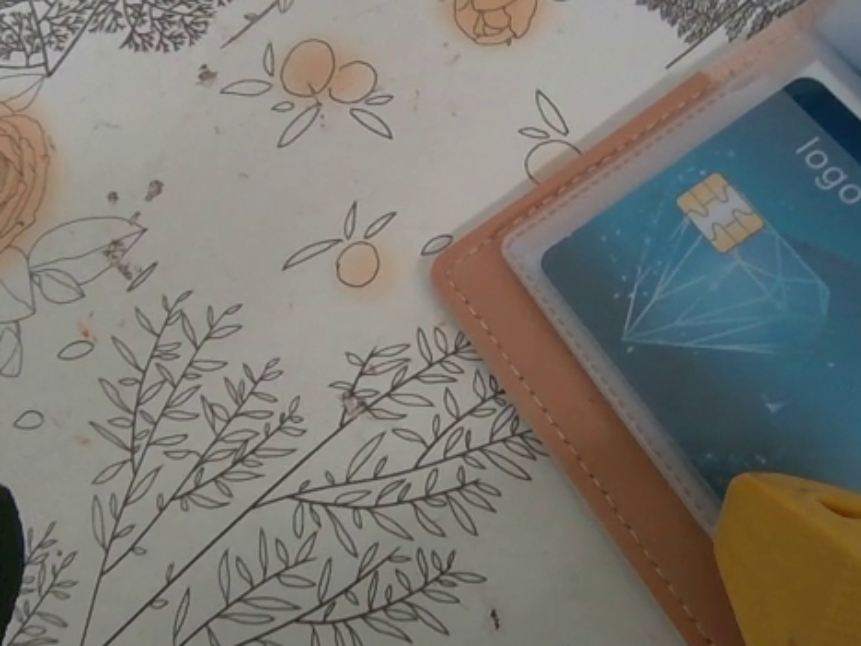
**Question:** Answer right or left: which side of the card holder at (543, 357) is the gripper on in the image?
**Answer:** left

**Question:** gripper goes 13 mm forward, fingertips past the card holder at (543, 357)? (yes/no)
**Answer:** no

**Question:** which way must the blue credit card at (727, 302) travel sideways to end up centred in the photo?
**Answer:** left

